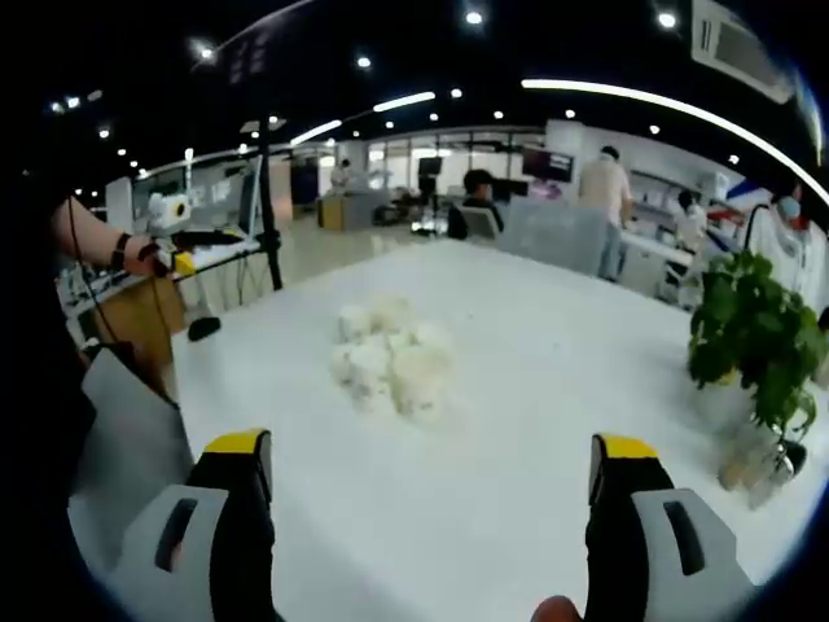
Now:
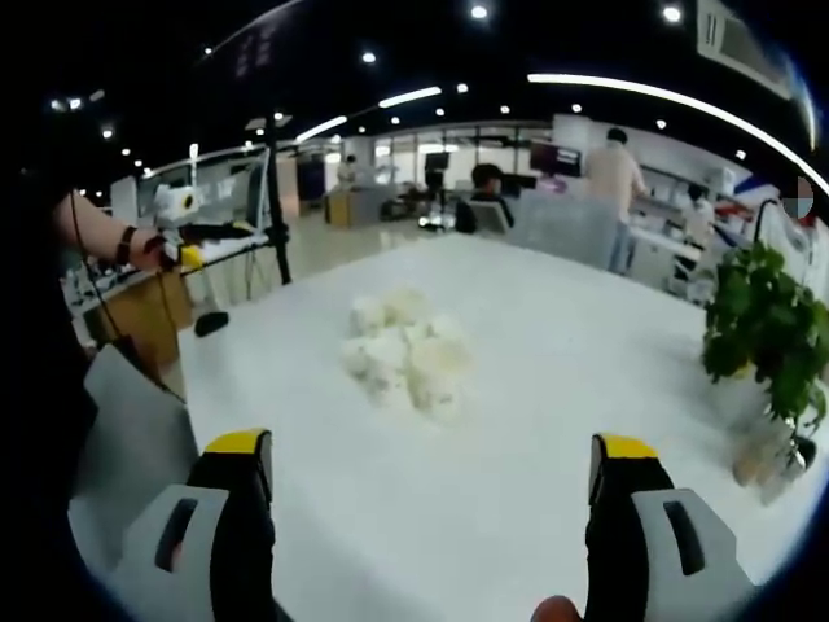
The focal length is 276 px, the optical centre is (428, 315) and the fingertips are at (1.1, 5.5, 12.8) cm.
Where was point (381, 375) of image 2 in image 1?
[364, 381]
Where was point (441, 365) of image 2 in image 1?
[424, 372]
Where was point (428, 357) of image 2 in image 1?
[410, 364]
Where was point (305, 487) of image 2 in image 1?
[298, 492]
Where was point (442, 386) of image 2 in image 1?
[424, 393]
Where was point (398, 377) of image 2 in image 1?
[381, 384]
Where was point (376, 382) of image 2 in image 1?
[360, 389]
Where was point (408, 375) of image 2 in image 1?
[391, 382]
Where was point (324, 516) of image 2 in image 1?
[314, 517]
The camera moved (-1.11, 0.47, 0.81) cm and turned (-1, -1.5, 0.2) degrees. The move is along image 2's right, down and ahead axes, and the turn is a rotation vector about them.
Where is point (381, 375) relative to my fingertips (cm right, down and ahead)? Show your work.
Match in image 1: (364, 381)
Lens distortion: small
With the camera's turn undone = (364, 381) rotated by (1, 1.5, -0.2) degrees = (372, 376)
Parallax in x = 372 - 381 = -9 px, too small to triangulate
Depth by eye ~ 31.9 cm
Right of the camera ~ -5.6 cm
Down from the camera ~ 7.1 cm
Offset = (right, down, depth) - fingertips = (-5.6, 7.1, 31.9) - (1.1, 5.5, 12.8) = (-6.7, 1.6, 19.1) cm
If I closed now, would that point be between the fingertips? no
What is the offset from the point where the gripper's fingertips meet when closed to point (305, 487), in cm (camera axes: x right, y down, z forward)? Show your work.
Match in image 1: (298, 492)
Lens distortion: too large to triangulate
Depth by eye ~ 23.2 cm
Right of the camera ~ -13.3 cm
Down from the camera ~ 18.6 cm
Offset = (right, down, depth) - fingertips = (-13.3, 18.6, 23.2) - (1.1, 5.5, 12.8) = (-14.4, 13.1, 10.4) cm
If I closed now, would that point be between the fingertips? no
